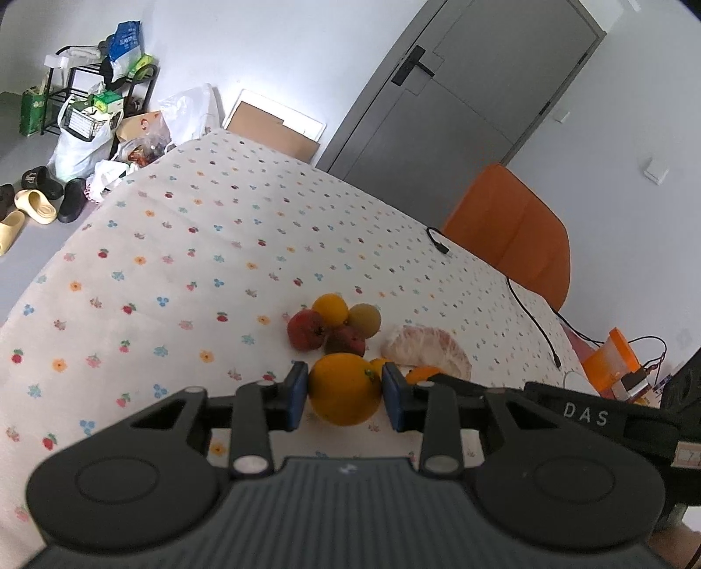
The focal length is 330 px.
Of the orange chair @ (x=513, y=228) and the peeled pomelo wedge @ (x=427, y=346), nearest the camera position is the peeled pomelo wedge.
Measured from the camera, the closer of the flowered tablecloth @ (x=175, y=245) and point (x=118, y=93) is the flowered tablecloth @ (x=175, y=245).
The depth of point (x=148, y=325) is 6.0 inches.
